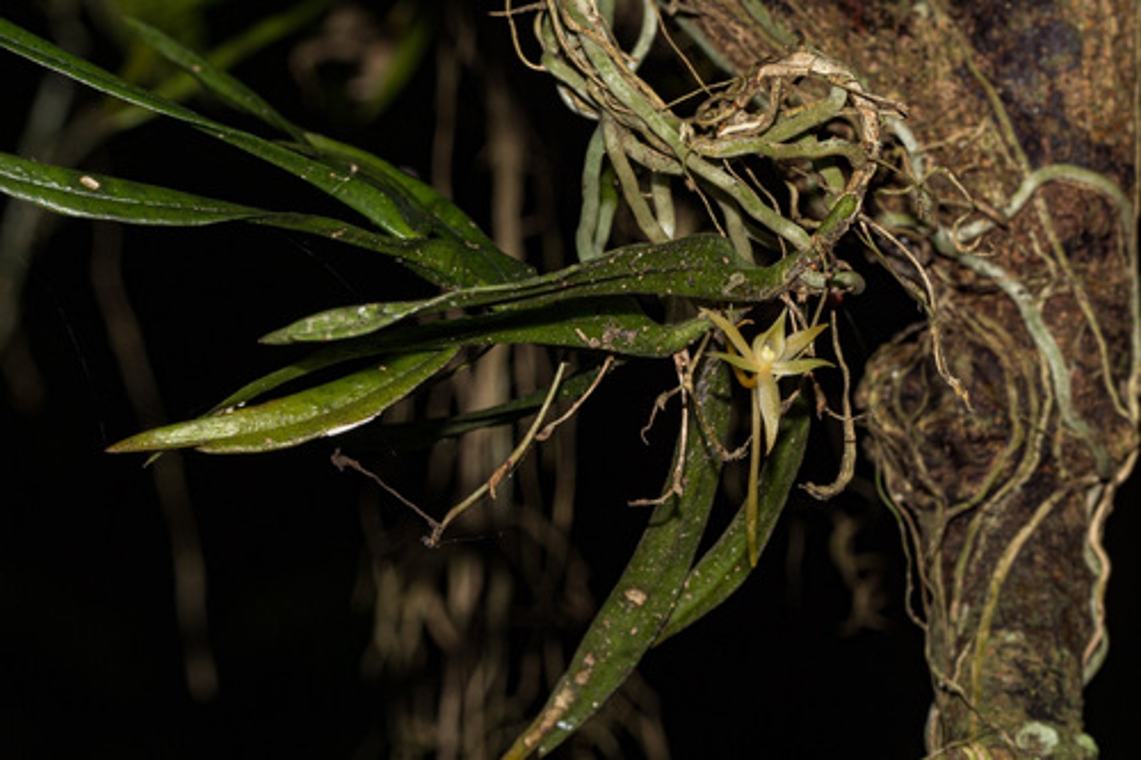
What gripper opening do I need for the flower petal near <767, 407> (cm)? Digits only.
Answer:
0.5
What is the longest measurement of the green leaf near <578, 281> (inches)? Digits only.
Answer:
4.6
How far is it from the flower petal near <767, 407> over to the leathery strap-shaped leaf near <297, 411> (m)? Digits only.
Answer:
0.101
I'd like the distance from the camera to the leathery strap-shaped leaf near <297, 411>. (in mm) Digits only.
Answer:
321
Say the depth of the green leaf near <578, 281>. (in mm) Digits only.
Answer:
316
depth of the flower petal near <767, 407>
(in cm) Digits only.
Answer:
33.5
